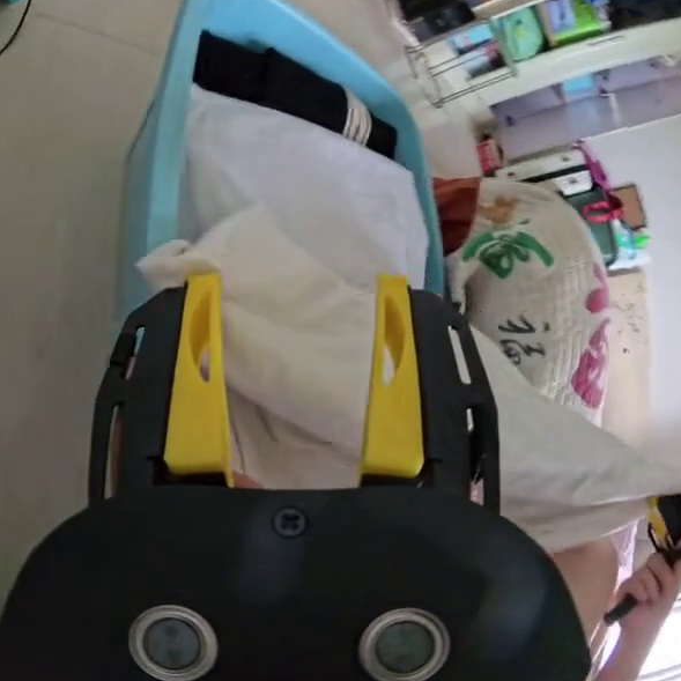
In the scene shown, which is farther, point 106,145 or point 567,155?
point 567,155

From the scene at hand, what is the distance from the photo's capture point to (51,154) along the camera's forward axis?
17.6cm

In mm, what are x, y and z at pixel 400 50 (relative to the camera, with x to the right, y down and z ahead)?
(456, -1794, 1508)

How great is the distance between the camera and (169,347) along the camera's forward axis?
82 millimetres

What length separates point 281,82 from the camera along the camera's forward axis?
17.7 centimetres

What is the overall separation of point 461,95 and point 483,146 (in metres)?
0.55

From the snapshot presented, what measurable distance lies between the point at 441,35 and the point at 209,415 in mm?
2878

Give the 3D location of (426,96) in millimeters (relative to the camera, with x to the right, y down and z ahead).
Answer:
(621, -1550, 1702)

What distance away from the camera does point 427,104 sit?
5.550ft

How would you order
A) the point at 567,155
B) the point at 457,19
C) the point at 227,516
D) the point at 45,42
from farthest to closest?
the point at 567,155
the point at 457,19
the point at 45,42
the point at 227,516

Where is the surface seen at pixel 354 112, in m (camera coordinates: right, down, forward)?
(0.017, -0.187, 0.227)

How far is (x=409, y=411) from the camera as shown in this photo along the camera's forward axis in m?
0.08

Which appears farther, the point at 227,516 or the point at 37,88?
the point at 37,88

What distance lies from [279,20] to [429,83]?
240.2 centimetres

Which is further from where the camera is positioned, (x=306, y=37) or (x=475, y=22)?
(x=475, y=22)

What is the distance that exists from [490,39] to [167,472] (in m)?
3.21

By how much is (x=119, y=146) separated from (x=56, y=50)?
13.8cm

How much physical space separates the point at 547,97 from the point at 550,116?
20.9 cm

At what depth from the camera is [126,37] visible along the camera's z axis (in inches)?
7.95

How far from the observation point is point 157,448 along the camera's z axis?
0.07 m

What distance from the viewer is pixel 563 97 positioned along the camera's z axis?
7.856ft

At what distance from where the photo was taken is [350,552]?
0.167 ft

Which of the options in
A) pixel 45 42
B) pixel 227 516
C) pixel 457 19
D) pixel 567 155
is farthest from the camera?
pixel 567 155
